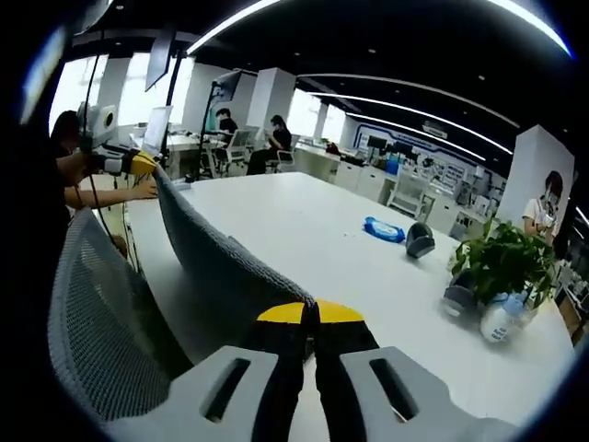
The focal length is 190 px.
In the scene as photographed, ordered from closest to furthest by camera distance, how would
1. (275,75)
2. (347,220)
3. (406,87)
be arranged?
(347,220) < (406,87) < (275,75)

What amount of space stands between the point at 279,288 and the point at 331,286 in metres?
0.328

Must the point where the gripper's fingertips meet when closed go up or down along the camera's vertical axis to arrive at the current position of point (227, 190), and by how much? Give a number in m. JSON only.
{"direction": "up", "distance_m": 0.169}

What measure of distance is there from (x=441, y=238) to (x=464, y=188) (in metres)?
2.584

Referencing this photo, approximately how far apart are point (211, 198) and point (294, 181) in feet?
1.817

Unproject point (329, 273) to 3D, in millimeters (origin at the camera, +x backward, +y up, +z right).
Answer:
(-463, -144, 60)

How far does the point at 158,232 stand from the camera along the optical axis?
17.18 inches

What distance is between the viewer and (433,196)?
2.289 metres

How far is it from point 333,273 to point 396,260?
252 millimetres

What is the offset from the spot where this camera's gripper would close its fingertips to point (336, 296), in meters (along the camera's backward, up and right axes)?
(-0.267, -0.122, 0.058)

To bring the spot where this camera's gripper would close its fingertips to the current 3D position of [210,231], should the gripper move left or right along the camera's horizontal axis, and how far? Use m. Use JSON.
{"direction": "left", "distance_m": 0.091}

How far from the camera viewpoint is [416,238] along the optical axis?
68.3cm

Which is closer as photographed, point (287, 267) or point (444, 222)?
point (287, 267)

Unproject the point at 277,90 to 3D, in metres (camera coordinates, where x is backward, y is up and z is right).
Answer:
(-3.918, 2.963, -0.648)

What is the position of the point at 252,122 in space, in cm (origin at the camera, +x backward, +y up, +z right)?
(-422.4, 226.6, -126.3)

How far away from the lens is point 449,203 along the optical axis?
213.0 cm

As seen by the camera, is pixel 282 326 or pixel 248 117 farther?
pixel 248 117

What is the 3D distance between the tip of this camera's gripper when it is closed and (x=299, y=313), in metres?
0.038

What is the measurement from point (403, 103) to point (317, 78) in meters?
2.469

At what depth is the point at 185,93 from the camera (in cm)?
315.5

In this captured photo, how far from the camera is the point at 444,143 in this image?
16.210 feet

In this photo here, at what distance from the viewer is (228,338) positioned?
0.826 ft

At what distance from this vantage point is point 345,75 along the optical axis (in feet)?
11.805

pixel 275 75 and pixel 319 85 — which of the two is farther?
pixel 319 85

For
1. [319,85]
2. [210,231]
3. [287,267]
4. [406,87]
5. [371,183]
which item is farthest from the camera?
[319,85]

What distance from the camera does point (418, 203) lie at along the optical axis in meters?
2.379

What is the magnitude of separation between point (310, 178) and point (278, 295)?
1.254 metres
